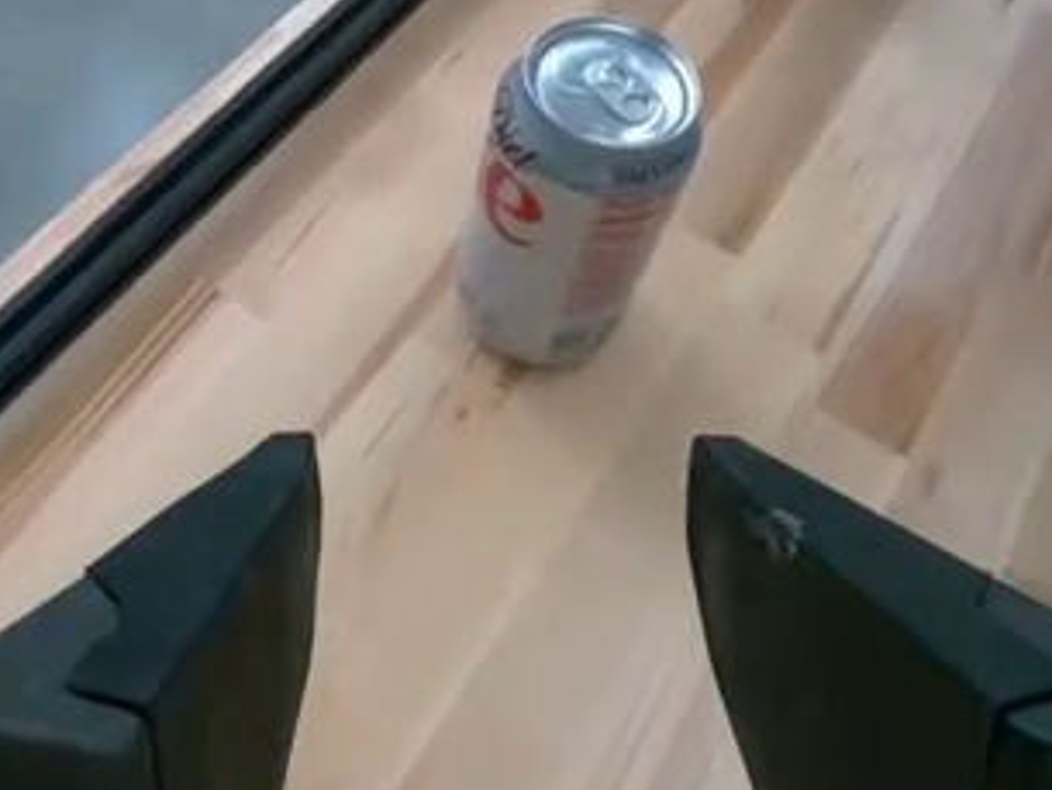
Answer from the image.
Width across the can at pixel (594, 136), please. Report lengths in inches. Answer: 2.4
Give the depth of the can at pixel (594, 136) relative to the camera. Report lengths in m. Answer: 0.326
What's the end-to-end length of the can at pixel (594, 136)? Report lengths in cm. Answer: 12.4
